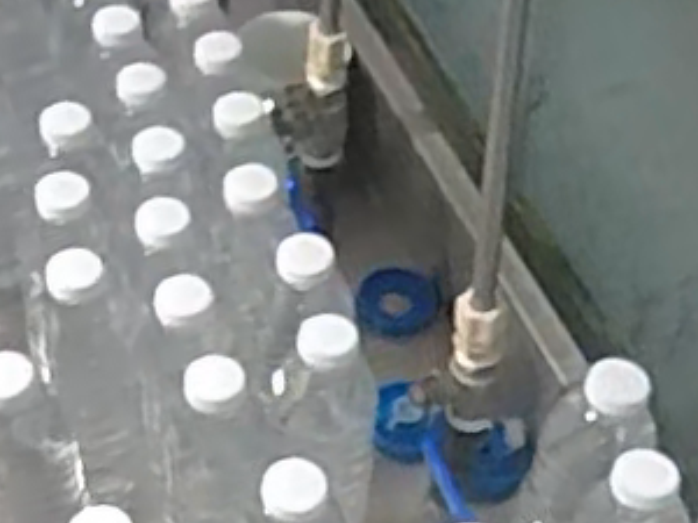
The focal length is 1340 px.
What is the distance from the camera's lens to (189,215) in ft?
2.484

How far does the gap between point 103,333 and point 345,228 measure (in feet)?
1.338

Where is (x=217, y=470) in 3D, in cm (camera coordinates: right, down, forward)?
(-7.4, 11.8, 74.4)

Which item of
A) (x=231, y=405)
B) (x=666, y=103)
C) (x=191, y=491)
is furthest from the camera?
(x=666, y=103)

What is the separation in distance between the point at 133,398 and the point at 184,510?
7.0 cm

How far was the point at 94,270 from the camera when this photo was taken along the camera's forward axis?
72.2cm

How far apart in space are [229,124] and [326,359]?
19.1cm

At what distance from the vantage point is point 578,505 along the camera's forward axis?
718 millimetres

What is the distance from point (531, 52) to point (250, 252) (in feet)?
1.044

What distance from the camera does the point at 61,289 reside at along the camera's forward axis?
0.723 metres

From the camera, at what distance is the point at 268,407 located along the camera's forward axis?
72.3cm

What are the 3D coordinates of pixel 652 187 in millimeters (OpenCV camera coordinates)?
(198, -48, 897)

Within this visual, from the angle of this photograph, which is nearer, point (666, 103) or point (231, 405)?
point (231, 405)

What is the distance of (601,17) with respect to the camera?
3.036 ft

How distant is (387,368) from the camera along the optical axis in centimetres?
96.2

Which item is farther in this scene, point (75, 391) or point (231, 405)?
point (75, 391)

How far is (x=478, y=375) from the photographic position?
76.5cm

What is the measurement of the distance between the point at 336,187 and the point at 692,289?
37.3 centimetres

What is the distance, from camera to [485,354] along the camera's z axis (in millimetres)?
751

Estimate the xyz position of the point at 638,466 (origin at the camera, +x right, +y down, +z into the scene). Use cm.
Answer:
(14.2, 10.1, 66.5)

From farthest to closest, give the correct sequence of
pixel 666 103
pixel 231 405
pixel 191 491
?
pixel 666 103 > pixel 191 491 > pixel 231 405

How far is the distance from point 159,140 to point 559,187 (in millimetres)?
323
